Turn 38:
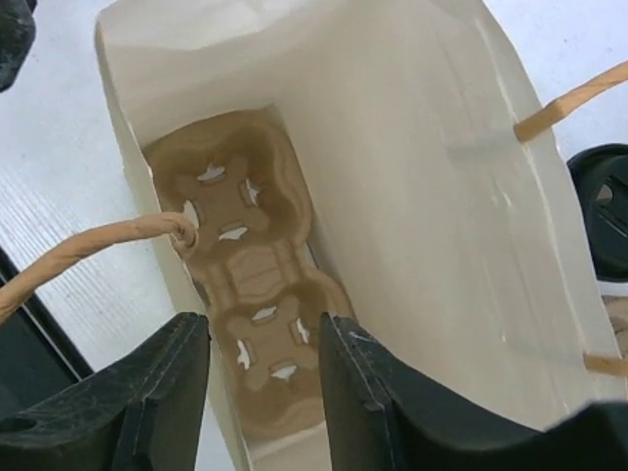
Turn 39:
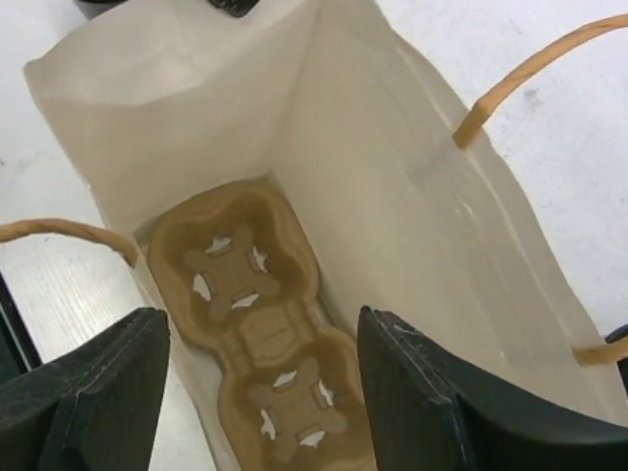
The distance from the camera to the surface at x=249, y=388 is 0.37 metres.
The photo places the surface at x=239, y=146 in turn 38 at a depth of 0.39 metres.
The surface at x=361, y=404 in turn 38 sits 0.09 metres from the camera.
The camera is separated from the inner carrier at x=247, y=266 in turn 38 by 0.39 metres.
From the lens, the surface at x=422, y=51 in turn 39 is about 0.48 metres away.
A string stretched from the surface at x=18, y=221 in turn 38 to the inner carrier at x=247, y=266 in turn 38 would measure 0.17 metres.
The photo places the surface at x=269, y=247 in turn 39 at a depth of 0.39 metres.
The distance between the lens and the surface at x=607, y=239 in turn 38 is 0.36 metres.
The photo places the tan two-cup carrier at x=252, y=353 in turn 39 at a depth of 0.37 metres.
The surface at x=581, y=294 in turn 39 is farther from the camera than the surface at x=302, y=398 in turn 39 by 0.07 metres.
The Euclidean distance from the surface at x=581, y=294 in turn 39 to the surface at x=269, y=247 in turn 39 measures 0.25 metres.
